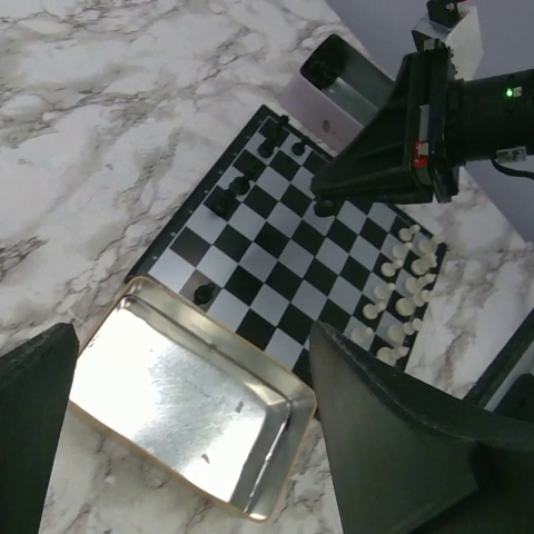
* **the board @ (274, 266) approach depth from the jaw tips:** 9 in
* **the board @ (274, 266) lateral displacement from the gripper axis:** 3 in to the right
